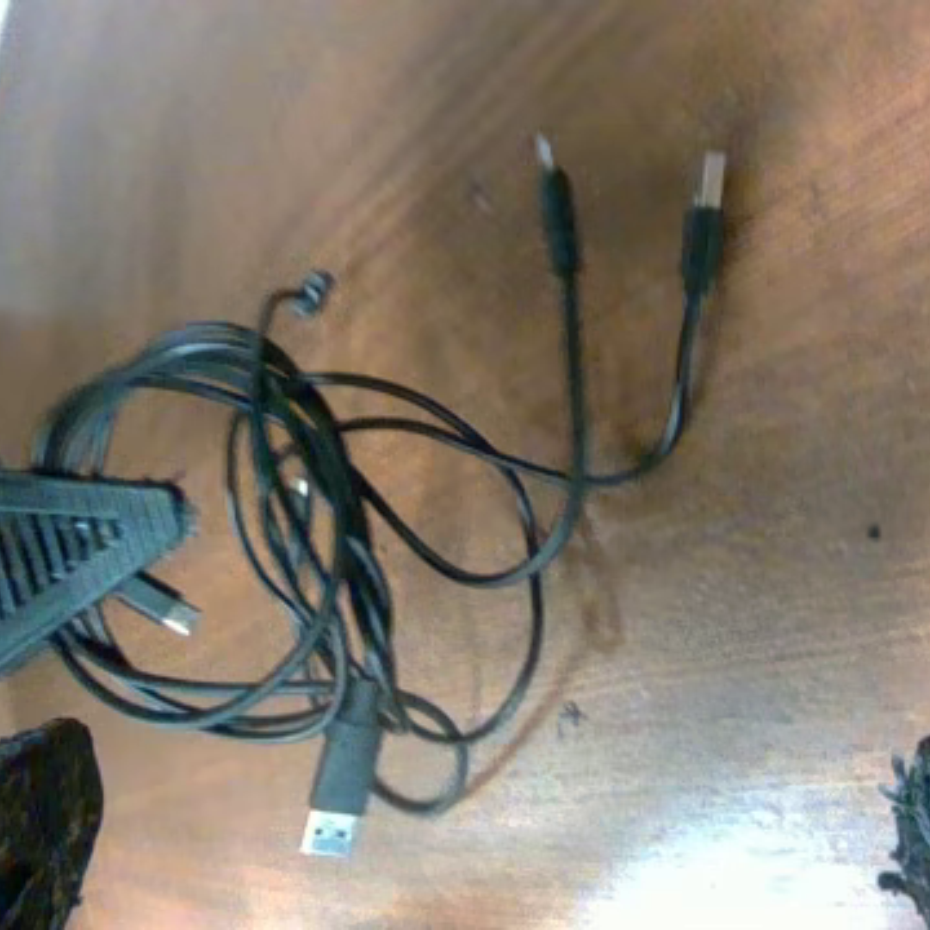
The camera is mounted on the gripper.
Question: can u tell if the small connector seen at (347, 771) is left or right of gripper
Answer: left

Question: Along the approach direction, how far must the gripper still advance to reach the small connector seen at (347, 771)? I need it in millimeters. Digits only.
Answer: 91

